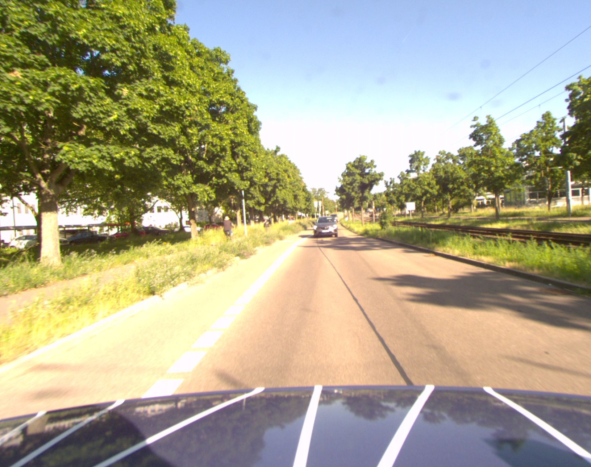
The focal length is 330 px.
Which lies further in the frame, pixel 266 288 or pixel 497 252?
pixel 497 252

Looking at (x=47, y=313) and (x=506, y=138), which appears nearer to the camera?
(x=47, y=313)

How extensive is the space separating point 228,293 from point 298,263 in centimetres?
462

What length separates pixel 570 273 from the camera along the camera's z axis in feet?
22.2

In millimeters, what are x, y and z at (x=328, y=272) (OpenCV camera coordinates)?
(1043, 1149, 9865)

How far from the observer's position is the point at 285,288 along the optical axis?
7.98m

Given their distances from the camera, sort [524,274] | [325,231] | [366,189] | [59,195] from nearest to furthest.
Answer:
[524,274] → [59,195] → [325,231] → [366,189]

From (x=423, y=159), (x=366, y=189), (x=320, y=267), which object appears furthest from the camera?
(x=423, y=159)

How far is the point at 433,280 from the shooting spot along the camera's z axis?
25.6 ft

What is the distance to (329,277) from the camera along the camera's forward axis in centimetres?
901

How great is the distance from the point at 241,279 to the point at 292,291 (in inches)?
95.1

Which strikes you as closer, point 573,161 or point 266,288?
point 266,288

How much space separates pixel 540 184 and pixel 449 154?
13713 mm

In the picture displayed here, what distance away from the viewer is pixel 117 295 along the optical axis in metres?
6.53

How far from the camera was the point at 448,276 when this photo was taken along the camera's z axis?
8251mm

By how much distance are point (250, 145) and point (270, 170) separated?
1010 cm

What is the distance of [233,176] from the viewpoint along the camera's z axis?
68.4 feet

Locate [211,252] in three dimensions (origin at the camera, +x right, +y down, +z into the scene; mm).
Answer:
(-2786, 629, 11394)

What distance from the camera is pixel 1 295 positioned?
8.29 metres

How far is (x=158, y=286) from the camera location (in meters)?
6.89

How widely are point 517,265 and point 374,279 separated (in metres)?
3.60

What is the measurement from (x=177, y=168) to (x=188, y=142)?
8.17 meters

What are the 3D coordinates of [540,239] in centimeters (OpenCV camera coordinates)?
(1317, 31, 1674)
